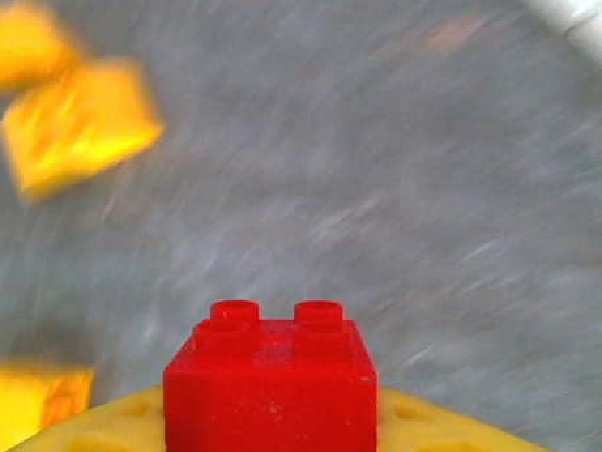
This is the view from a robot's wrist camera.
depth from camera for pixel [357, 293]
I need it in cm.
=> 19.3
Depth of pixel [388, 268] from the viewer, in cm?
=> 19.3
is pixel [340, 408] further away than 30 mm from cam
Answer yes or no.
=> yes
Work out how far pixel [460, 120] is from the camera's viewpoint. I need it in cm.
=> 19.8
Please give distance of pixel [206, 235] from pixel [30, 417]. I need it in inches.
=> 3.5
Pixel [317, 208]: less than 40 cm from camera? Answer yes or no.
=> yes
